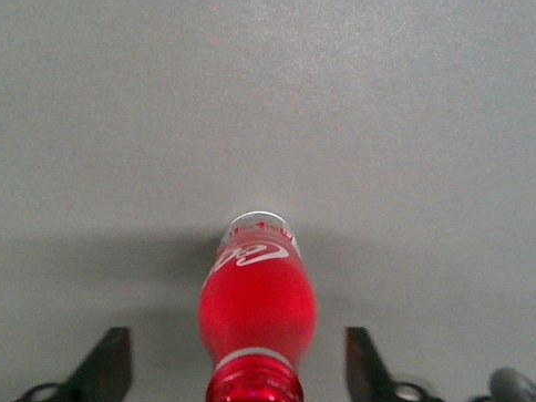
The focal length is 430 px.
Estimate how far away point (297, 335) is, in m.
0.148
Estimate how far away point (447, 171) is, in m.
0.283
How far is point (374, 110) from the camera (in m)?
0.276
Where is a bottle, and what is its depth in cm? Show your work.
Pixel: (258, 302)
Opposite edges: (201, 335), (312, 335)
Apparent size = 312 - 201 = 111 px
Physical size ≈ 4.1 cm
Distance = focal length · physical size / apparent size = 430 · 4.1 / 111 = 15.9 cm
